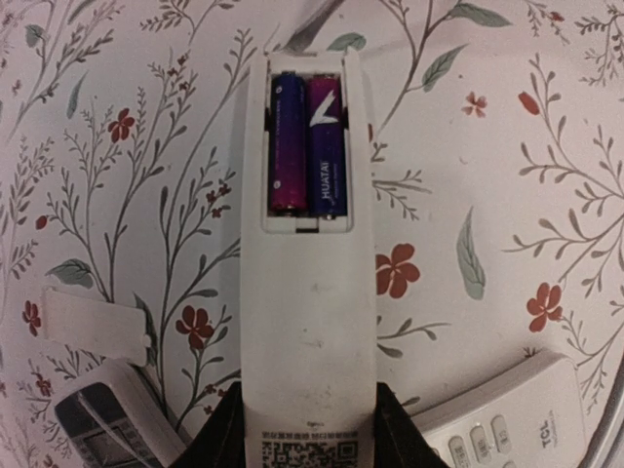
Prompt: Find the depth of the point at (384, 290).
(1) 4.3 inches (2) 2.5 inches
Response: 1

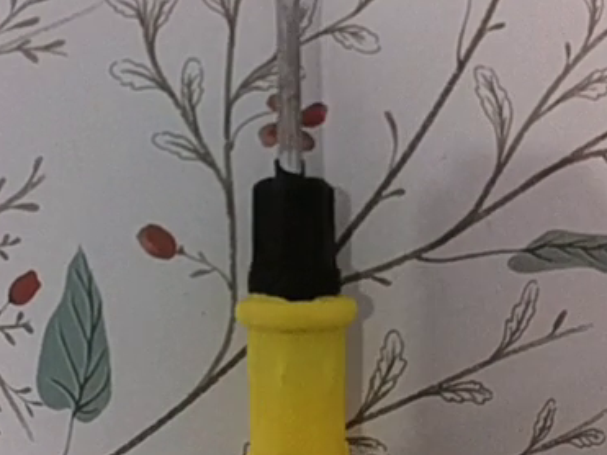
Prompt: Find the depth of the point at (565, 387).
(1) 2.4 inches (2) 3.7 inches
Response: 2

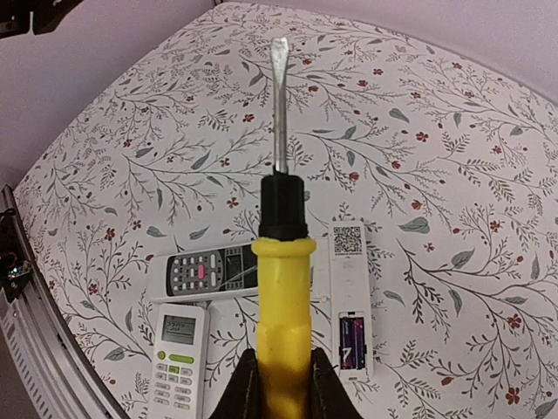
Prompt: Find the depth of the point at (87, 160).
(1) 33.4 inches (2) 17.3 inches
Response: 2

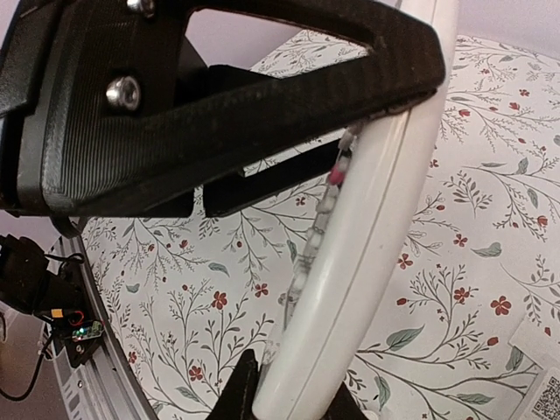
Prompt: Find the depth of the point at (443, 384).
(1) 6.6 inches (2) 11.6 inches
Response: 1

